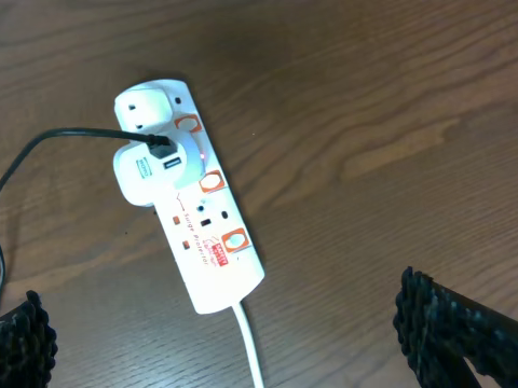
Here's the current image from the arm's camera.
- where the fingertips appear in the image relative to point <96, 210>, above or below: below
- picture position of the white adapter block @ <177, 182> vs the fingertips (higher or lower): higher
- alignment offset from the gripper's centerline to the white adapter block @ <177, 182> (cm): left: 2.8, down: 3.5
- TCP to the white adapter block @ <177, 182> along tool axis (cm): 17.9
